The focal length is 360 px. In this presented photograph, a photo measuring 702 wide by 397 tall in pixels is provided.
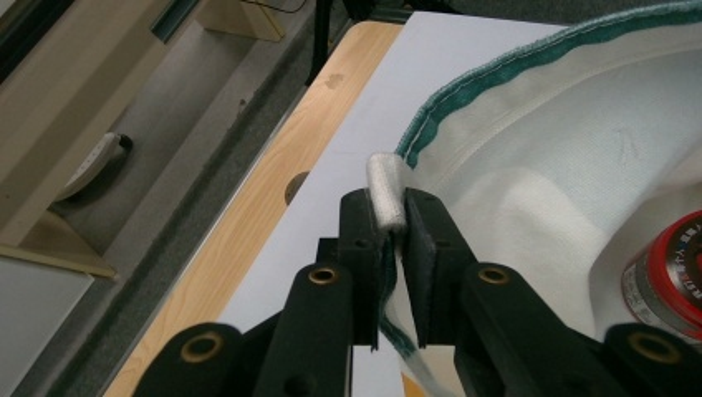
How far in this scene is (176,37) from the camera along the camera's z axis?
1.22 metres

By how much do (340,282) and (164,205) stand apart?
1.52 meters

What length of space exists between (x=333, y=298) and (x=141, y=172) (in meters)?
1.73

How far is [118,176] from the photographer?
5.213 feet

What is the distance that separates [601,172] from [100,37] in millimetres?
1331

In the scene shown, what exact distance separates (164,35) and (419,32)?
1111mm

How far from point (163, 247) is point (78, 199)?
25.85 inches

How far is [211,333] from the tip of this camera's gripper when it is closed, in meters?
0.07

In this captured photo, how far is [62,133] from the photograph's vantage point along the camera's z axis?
3.564 ft

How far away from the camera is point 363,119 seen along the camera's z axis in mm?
390

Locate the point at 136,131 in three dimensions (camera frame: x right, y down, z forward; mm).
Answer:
(-1009, -315, 1676)

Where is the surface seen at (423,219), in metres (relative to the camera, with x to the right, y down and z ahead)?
(0.017, 0.005, 0.086)

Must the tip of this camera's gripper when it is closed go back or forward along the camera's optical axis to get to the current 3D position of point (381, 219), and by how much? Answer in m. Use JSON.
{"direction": "back", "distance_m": 0.019}

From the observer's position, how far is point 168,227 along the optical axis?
1.35 metres

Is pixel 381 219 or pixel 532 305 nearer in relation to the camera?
pixel 532 305

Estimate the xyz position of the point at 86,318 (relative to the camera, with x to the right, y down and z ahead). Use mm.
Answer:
(-974, 441, 1310)

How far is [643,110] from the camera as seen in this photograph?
0.15m

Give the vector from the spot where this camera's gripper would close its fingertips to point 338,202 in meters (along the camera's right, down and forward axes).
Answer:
(-0.023, -0.003, 0.245)

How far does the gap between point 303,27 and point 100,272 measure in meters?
1.25

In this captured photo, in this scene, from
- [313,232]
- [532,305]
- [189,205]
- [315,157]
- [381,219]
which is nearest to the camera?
[532,305]

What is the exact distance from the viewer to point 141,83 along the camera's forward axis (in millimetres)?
1200

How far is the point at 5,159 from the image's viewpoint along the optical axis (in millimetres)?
1013

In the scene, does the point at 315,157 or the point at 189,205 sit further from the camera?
the point at 189,205

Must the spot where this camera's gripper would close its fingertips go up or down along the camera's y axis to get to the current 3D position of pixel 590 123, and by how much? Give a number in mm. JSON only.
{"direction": "up", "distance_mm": 39}

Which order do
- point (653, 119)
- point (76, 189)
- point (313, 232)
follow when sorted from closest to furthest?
point (653, 119)
point (313, 232)
point (76, 189)

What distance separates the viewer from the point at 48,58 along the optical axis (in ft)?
3.25
